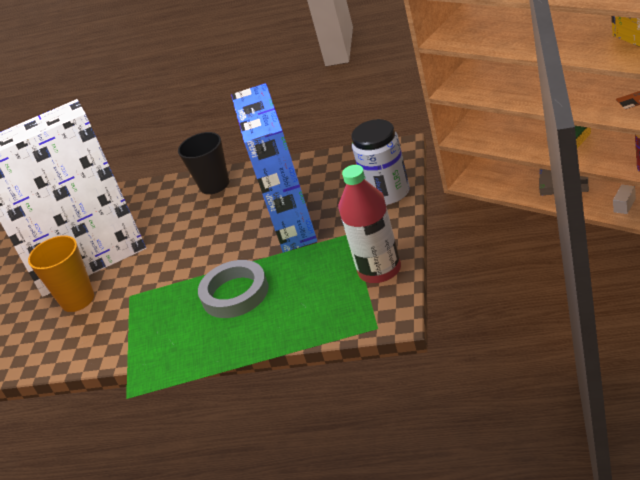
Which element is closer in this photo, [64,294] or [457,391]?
[64,294]

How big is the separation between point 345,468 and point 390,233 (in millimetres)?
817

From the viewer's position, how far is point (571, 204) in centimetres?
122.4

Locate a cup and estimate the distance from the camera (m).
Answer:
(205, 161), 1.761 m

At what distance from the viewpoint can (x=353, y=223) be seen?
1451 mm

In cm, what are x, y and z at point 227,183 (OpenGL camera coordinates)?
(-16.8, 10.2, -182.3)

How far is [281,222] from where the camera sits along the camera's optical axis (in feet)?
5.235

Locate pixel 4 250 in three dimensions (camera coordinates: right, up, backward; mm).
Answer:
(-577, -19, -1840)

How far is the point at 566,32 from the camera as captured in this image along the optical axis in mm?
2388

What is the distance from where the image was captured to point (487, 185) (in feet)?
9.012

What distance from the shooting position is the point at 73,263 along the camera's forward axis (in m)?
1.594

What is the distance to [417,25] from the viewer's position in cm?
248.2

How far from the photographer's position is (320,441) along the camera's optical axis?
220.7 cm

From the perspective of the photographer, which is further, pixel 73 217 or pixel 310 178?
pixel 310 178

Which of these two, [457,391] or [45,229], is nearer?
[45,229]

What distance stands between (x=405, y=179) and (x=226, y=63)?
2.203m

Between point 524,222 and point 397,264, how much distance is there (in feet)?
3.841

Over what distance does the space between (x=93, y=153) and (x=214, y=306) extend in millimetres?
321

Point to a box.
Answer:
[63, 191]
